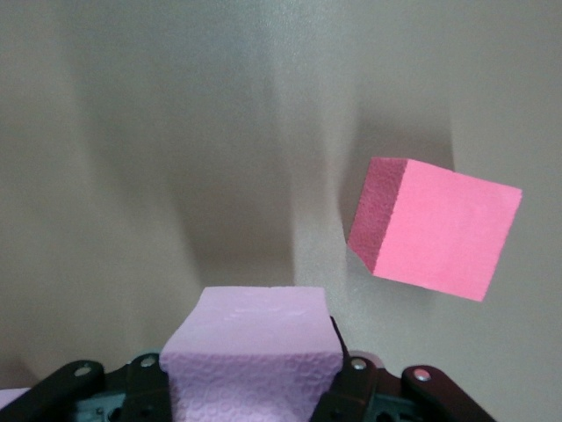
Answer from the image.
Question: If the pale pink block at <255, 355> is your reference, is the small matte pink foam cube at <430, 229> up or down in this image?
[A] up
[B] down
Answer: [A]

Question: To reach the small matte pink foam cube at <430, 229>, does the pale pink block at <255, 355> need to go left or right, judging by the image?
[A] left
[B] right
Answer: [B]

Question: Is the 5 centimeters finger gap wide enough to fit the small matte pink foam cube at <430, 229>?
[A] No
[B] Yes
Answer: [A]

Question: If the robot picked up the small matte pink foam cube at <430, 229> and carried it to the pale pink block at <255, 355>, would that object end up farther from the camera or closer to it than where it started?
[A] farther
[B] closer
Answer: [B]

